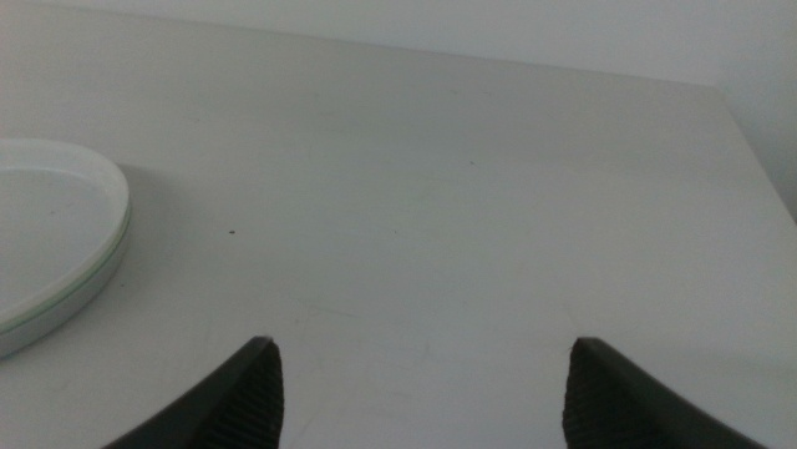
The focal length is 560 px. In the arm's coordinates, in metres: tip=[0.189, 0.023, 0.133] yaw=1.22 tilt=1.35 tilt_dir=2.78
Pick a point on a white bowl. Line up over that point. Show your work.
White bowl: at (65, 197)
Where the gripper would land: below the image
Offset right in the image ~ -0.216 m
Offset up in the image ~ 0.229 m
Image right, in the arm's axes = (cos(yaw), sin(yaw)) = (cos(1.22), sin(1.22)) = (0.344, 0.939)
Image up, in the arm's axes = (-sin(yaw), cos(yaw)) = (-0.939, 0.344)
Move = offset right * image right + offset up * image up = -0.216 * (0.344, 0.939) + 0.229 * (-0.939, 0.344) = (-0.289, -0.124) m
Target = tip + move = (0.189, 0.023) + (-0.289, -0.124) = (-0.100, -0.101) m
Distance to move = sqrt((-0.289)**2 + (-0.124)**2) = 0.314 m
Lined up before moving (within 0.02 m)? 0.314 >= 0.02, so no
